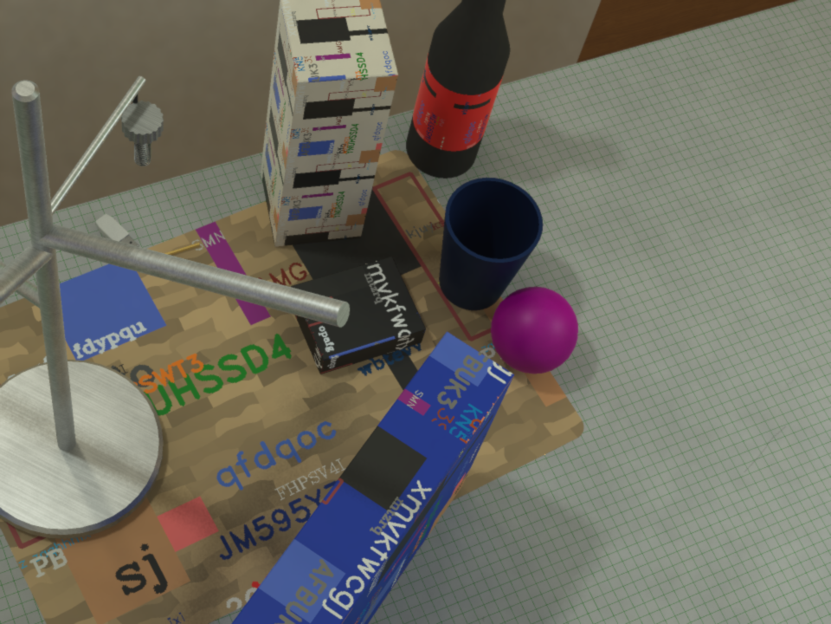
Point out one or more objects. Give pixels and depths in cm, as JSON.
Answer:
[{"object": "ball", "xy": [534, 330], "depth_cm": 114.1}, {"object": "box", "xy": [325, 118], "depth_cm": 107.0}]

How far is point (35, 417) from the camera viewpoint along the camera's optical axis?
1.10 meters

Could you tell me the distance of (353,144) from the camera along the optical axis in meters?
1.11

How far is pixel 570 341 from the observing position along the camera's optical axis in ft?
3.79

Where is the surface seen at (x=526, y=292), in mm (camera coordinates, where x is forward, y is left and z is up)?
(1159, -84, 15)

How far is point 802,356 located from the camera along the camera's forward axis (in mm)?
1239

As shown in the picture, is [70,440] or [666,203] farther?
[666,203]

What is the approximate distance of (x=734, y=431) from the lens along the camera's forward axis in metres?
1.20

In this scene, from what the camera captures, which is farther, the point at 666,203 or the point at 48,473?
the point at 666,203

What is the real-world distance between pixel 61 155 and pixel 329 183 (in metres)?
0.72

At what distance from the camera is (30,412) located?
1.10 metres

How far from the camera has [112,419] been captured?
1.11 metres

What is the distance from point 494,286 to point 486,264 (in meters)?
0.04

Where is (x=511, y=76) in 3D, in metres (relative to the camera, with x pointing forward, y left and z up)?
(2.053, -0.128, 0.314)

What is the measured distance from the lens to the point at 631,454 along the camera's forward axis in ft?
3.85

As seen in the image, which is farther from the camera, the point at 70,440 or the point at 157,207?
the point at 157,207

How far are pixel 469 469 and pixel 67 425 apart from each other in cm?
28.5

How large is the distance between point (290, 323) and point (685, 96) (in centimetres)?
42.1
